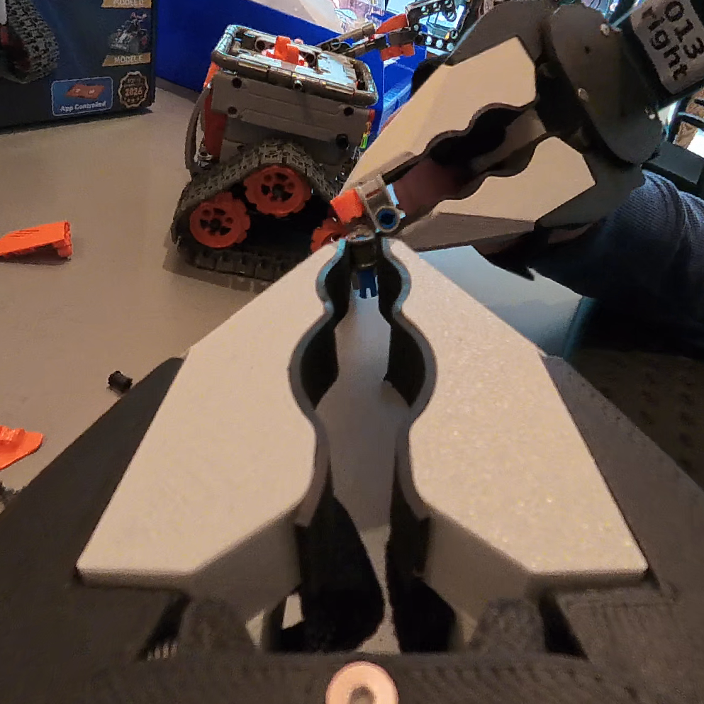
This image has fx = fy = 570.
The depth of the spot at <0, 52> is 0.374 m.
The camera sees the spot at <345, 402> at a depth of 0.298 m.
The spot at <220, 283> is at a depth of 0.344 m.
The scene depth at the spot at <256, 498> is 0.073 m.
